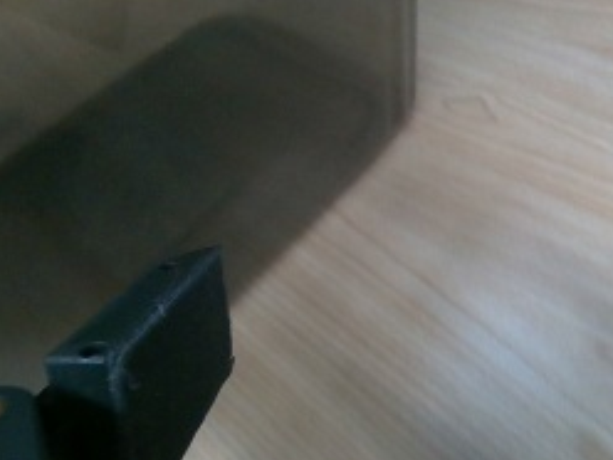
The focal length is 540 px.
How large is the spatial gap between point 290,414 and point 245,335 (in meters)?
0.03

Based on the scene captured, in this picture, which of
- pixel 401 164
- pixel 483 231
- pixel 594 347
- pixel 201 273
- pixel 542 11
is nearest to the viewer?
pixel 201 273

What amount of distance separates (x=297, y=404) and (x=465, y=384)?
44 mm

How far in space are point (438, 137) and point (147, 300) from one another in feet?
0.42

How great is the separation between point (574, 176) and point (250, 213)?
0.10m

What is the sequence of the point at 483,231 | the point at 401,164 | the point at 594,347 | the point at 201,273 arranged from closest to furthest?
the point at 201,273, the point at 594,347, the point at 483,231, the point at 401,164

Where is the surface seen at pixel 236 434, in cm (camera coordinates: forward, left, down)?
(14.2, 1.8, 5.3)

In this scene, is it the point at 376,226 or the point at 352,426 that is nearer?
the point at 352,426

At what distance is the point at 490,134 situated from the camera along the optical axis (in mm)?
178

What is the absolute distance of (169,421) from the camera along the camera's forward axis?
7.9cm

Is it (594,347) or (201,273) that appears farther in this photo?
(594,347)

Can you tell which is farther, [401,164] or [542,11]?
[542,11]

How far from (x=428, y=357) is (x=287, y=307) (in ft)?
0.14

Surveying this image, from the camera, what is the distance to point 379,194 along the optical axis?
0.17m

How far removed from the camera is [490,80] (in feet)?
0.63

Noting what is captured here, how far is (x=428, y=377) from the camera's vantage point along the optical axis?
0.447 ft

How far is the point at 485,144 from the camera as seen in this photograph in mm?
176

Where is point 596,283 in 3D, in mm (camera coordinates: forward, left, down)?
(138, -80, 15)

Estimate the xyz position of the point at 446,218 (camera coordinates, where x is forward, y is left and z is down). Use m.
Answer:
(0.163, -0.043, -0.003)

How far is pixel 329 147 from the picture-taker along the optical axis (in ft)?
0.63

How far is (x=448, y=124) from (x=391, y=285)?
6.6 cm

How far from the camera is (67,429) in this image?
6.9 cm

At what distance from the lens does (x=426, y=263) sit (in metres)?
0.16
